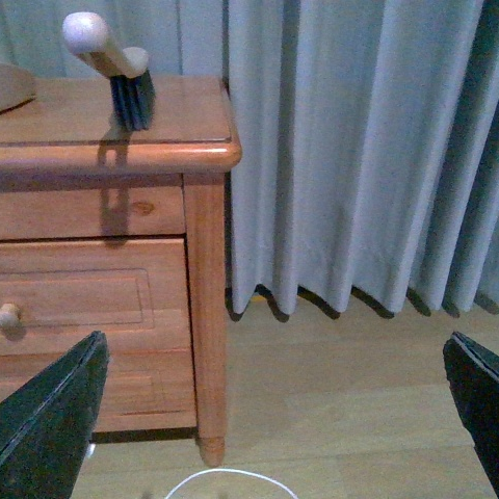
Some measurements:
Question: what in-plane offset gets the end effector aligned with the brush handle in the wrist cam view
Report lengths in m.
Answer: Jog 0.117 m left and 0.058 m up.

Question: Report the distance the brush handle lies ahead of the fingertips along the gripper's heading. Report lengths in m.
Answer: 0.256 m in the pointing direction.

